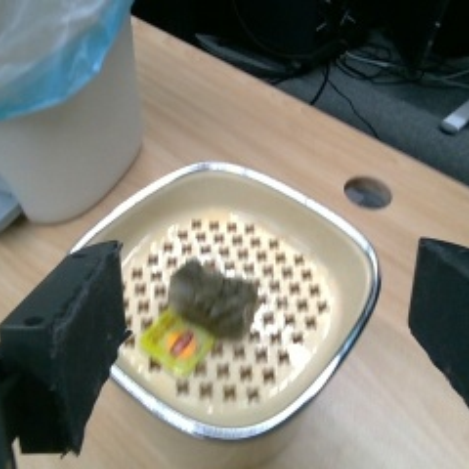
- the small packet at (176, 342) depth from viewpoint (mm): 208
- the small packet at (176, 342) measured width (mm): 30
